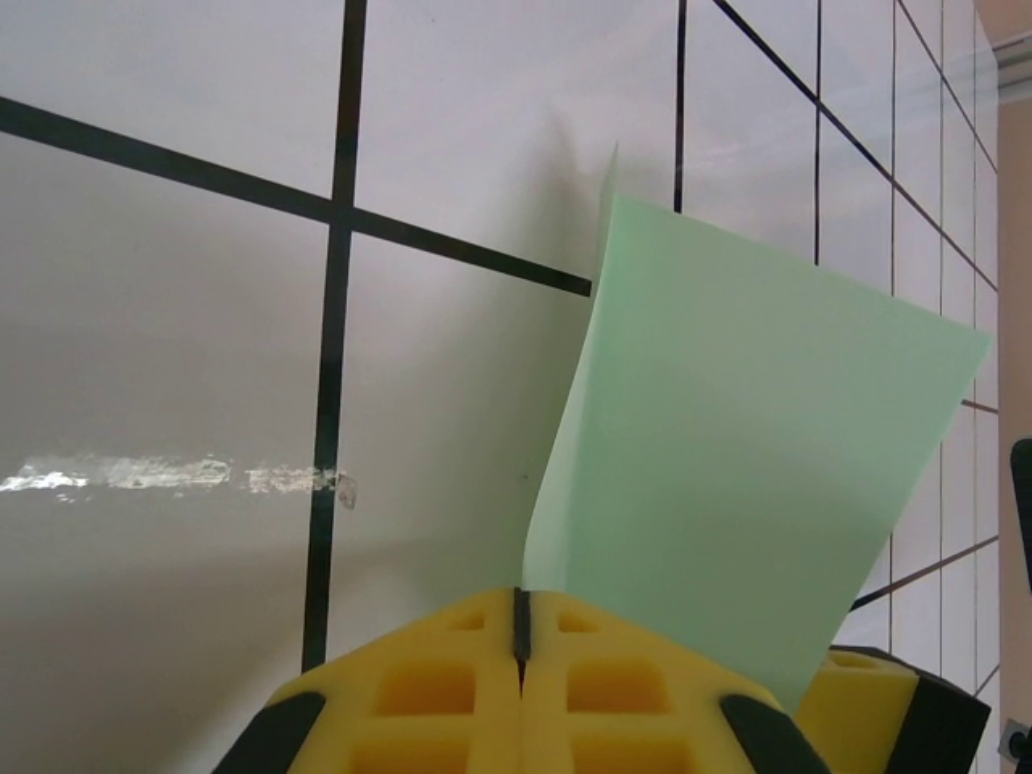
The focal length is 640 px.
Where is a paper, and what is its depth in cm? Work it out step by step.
Position in the image: (761, 403)
Edges: (572, 395), (893, 525)
Apparent size = sqrt((893 - 572)^2 + (525 - 395)^2) = 346 px
Actual size: about 6.6 cm
Depth = focal length * actual size / apparent size = 640 * 6.6 / 346 = 12.2 cm
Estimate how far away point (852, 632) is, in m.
0.264
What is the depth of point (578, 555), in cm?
12.9
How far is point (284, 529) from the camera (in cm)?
9.5
